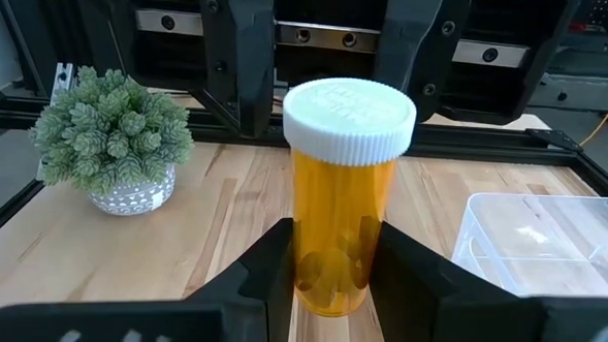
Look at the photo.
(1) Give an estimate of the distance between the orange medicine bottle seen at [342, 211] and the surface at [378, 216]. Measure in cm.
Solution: 1.1
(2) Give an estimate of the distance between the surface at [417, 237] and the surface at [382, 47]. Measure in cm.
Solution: 29.0
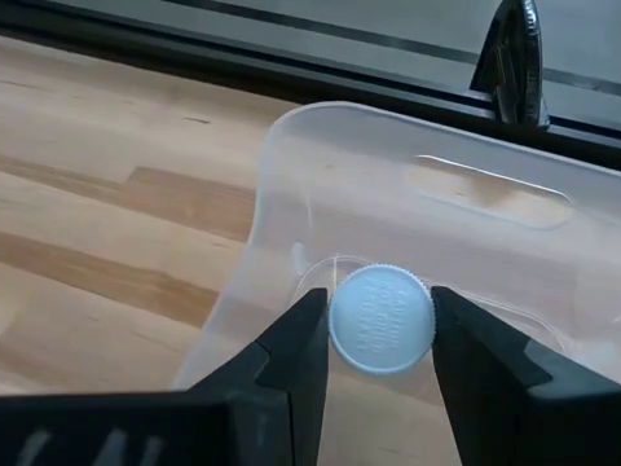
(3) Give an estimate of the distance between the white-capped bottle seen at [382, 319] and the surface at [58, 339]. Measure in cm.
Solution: 14.8
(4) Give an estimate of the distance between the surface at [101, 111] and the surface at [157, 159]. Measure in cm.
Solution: 5.0
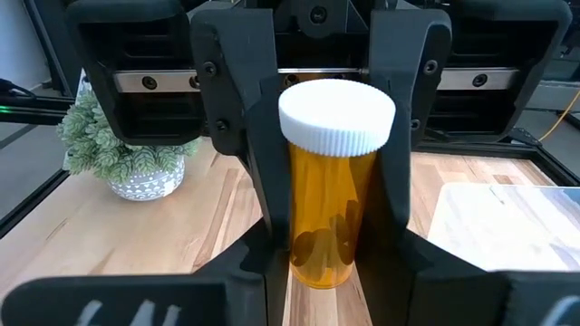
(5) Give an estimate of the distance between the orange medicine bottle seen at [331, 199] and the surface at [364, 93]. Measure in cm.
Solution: 2.9
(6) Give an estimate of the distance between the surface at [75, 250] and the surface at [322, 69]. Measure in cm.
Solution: 33.0
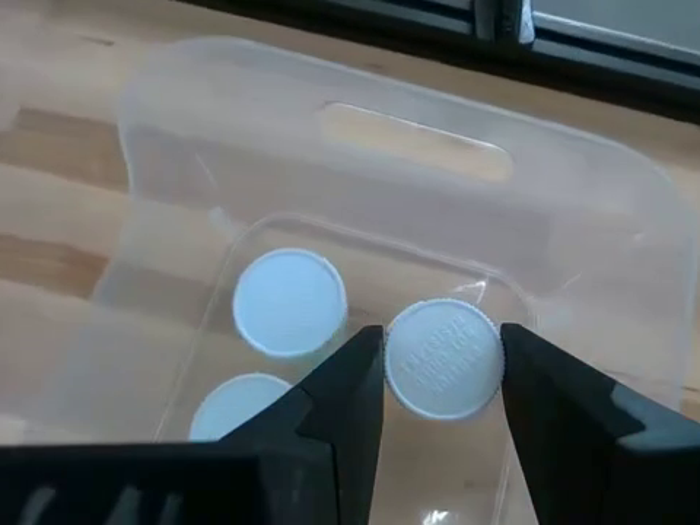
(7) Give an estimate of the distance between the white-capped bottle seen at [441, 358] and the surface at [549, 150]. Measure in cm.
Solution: 14.2
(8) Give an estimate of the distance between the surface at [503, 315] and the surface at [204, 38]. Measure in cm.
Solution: 17.6
